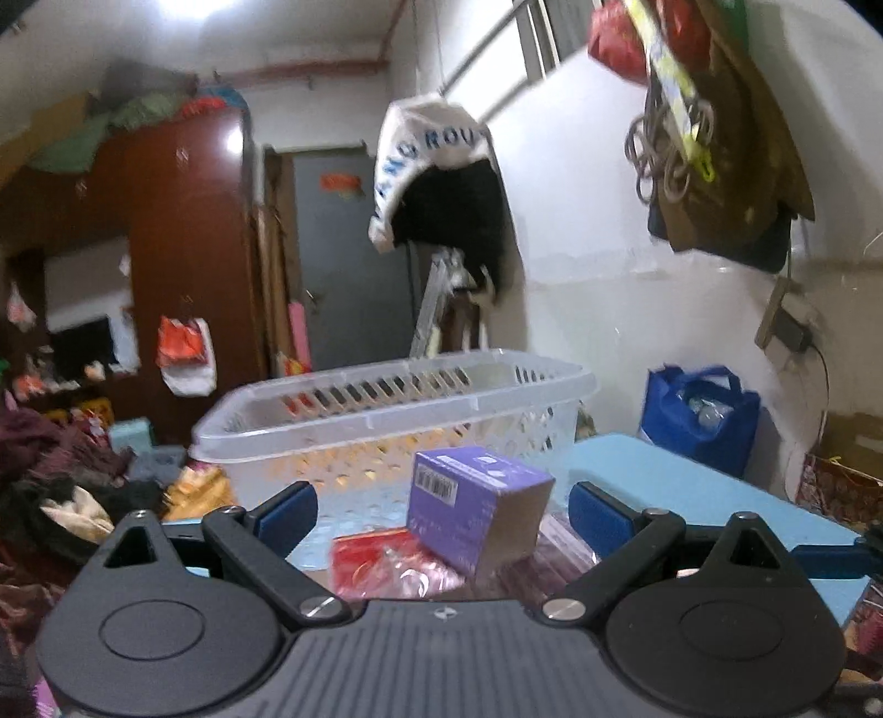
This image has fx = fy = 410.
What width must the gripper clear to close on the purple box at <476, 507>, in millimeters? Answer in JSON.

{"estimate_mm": 57}

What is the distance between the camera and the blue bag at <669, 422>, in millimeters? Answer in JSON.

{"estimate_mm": 678}

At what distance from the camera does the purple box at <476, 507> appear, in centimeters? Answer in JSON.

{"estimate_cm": 14.9}

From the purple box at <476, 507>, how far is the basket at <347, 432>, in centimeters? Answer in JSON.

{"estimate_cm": 10.4}

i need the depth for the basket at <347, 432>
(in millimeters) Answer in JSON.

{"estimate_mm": 227}

